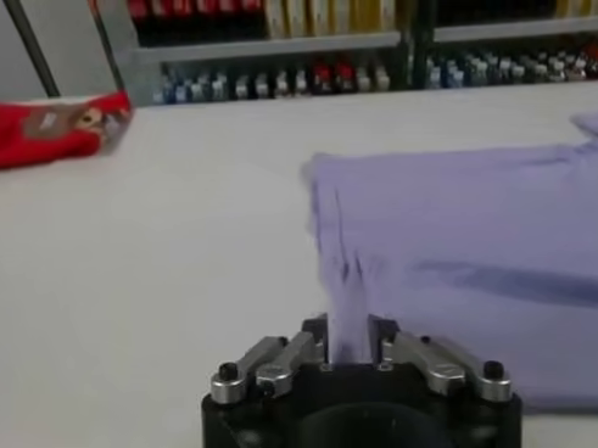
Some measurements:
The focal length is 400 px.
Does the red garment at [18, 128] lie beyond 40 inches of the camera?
No
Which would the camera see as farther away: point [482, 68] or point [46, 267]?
point [482, 68]
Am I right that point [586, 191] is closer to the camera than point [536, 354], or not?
No
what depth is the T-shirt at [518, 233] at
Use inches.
14.2
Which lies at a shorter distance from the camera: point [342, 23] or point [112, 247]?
point [112, 247]
